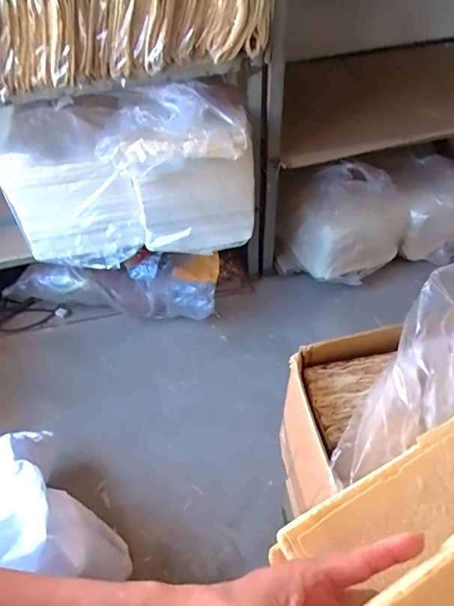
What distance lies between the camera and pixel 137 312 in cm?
157.0

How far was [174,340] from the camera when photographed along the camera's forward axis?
158.9 centimetres

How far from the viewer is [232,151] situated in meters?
1.17

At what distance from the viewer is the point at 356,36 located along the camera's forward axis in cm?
165.4

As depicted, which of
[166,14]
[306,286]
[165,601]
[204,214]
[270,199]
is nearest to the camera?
[165,601]

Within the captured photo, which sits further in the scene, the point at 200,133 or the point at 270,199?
the point at 270,199

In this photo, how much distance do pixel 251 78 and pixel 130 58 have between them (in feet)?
1.00

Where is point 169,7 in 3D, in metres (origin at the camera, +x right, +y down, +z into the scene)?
(-0.127, -0.651, 1.004)

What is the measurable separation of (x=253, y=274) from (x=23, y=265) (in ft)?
2.66

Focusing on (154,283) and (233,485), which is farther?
(154,283)

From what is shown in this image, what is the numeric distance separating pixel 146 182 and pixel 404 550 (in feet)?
3.43

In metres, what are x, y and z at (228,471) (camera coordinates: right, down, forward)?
(0.006, 0.535, 1.447)

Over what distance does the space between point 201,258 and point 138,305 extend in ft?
0.99

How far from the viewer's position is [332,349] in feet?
1.81

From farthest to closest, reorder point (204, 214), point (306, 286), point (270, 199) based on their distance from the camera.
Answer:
point (306, 286)
point (270, 199)
point (204, 214)

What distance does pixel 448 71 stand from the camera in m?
1.76

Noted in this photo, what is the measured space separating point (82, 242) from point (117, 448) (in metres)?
0.70

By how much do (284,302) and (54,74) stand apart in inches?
39.27

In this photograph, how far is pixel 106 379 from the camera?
5.114ft

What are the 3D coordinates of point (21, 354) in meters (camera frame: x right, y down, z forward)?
(-0.705, 0.176, 1.560)

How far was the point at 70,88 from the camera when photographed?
3.379ft

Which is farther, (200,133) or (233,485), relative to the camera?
(233,485)

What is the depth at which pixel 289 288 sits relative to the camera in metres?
1.68
